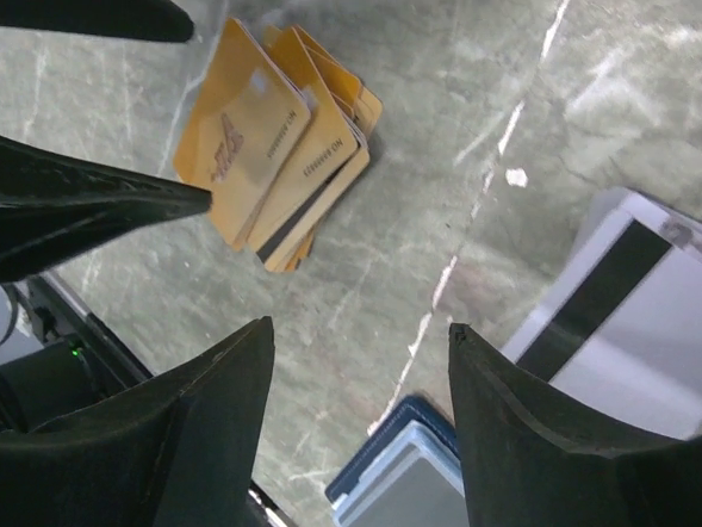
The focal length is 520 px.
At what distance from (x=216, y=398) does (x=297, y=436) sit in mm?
201

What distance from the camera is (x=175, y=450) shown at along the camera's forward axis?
0.08 m

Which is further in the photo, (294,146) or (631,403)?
(294,146)

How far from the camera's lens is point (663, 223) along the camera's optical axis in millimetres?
133

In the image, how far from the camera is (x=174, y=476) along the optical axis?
0.08m

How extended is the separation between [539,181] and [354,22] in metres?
0.09

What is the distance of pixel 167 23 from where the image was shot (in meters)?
0.22

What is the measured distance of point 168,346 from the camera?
35.6 cm

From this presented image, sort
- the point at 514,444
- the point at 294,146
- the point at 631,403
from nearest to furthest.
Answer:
the point at 514,444, the point at 631,403, the point at 294,146

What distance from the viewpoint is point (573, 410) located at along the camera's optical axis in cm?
8.1

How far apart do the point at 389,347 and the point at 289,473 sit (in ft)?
0.43

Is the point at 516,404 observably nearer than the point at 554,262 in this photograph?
Yes

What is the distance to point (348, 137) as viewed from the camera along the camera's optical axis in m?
0.19

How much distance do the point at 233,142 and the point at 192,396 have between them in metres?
0.16

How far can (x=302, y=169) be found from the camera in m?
0.21

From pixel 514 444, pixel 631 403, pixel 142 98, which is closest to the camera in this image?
pixel 514 444

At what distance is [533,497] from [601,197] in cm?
10.9

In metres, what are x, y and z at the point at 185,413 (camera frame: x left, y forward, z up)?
(0.027, 0.084, -0.024)

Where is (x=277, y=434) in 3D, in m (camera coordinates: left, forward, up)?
(0.043, 0.300, -0.099)

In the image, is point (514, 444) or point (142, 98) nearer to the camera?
point (514, 444)

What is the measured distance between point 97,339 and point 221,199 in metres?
0.25

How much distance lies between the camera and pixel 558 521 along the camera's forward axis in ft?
0.19

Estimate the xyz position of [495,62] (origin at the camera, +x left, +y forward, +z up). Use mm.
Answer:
(-45, 158, 62)
